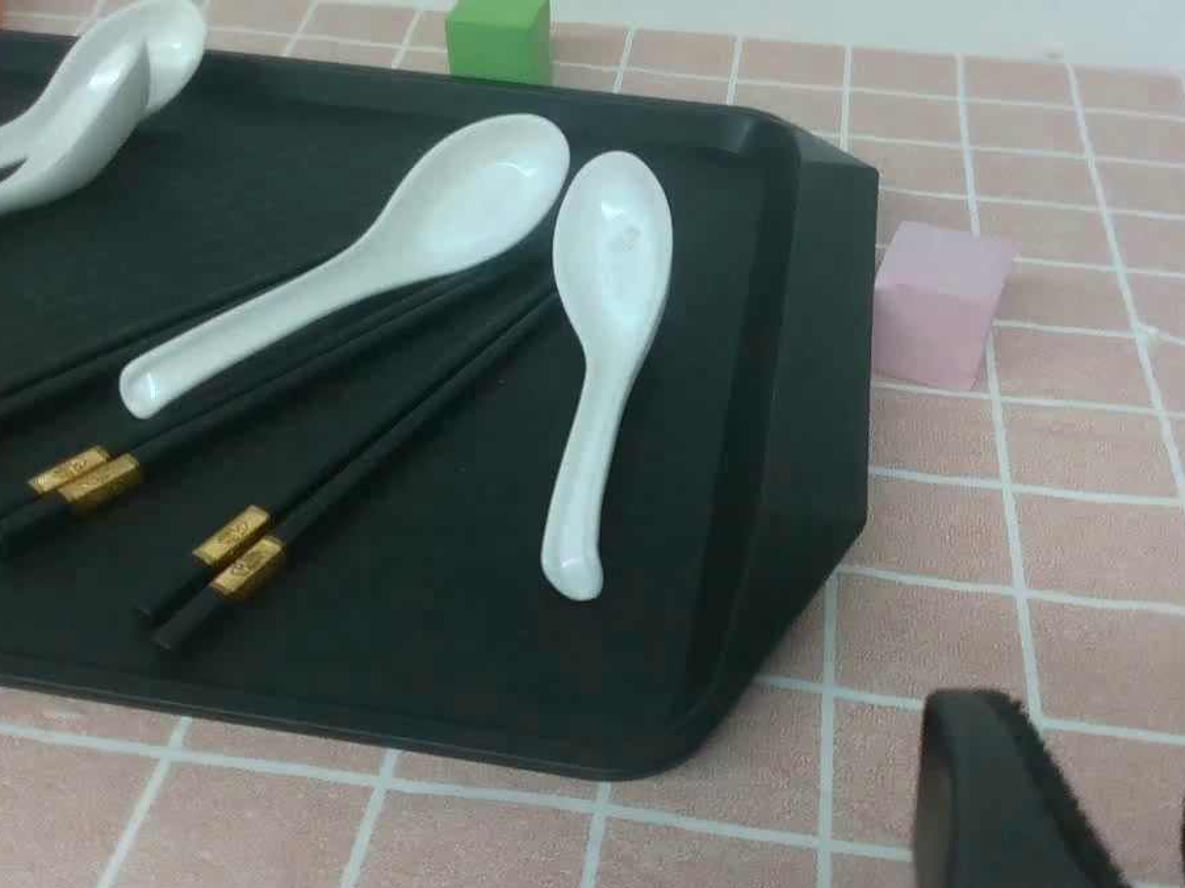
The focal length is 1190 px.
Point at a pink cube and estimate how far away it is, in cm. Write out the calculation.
Location: (943, 271)
Endpoints: (910, 380), (955, 231)
Size in pixels = √((955 - 910)² + (380 - 231)²) = 156 px
Physical size ≈ 4.7 cm
Distance from the camera = focal length × physical size / size in pixels = 1190 × 4.7 / 156 = 35.9 cm
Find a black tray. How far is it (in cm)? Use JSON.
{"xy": [411, 645], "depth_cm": 29.7}
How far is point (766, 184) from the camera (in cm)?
44.1
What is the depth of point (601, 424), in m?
0.330
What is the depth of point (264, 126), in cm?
47.3
